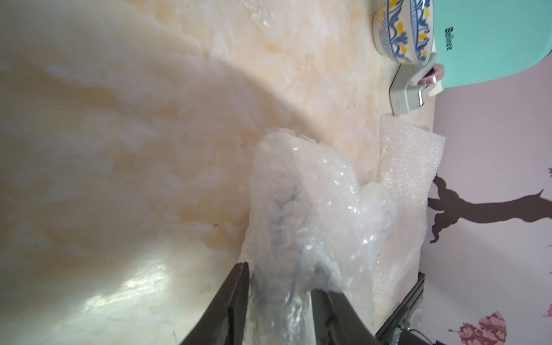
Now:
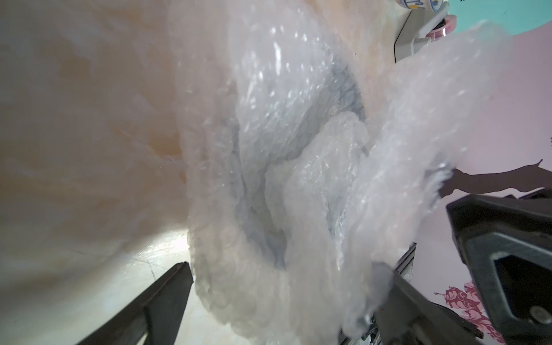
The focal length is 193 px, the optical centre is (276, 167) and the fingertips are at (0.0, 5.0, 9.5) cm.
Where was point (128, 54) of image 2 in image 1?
[166, 143]
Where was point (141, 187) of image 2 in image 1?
[169, 253]
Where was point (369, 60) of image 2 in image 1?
[366, 108]
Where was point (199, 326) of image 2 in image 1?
out of view
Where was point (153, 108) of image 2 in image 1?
[182, 183]
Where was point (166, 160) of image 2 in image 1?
[191, 226]
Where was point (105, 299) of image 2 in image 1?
out of view
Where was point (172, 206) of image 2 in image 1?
[193, 268]
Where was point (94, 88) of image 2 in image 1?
[137, 175]
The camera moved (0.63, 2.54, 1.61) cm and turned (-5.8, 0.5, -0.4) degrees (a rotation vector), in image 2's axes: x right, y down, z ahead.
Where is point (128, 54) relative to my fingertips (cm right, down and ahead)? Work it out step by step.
Same point in image 1: (166, 143)
Lens distortion: small, but non-square pixels can throw off triangulation
Depth by eye ≈ 9.0 cm
Right of the camera ≈ -6.9 cm
Down from the camera ≈ -4.9 cm
From the fingertips = (right, down, depth) − fingertips = (-6.9, -4.9, 9.0) − (0.0, 5.0, 9.5) = (-6.9, -9.9, -0.5) cm
Would closing now pinch that exact spot? no
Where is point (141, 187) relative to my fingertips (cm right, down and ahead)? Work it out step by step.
Same point in image 1: (169, 253)
Lens distortion: small, but non-square pixels can throw off triangulation
Depth by eye ≈ 10.1 cm
Right of the camera = (x − centre x) × depth / focal length = (141 − 276) × 10.1 / 193 = -7.1 cm
Down from the camera = (y − centre y) × depth / focal length = (187 − 167) × 10.1 / 193 = 1.0 cm
From the fingertips = (right, down, depth) − fingertips = (-7.1, 1.0, 10.1) − (0.0, 5.0, 9.5) = (-7.1, -4.0, 0.6) cm
Would closing now pinch that exact spot? no
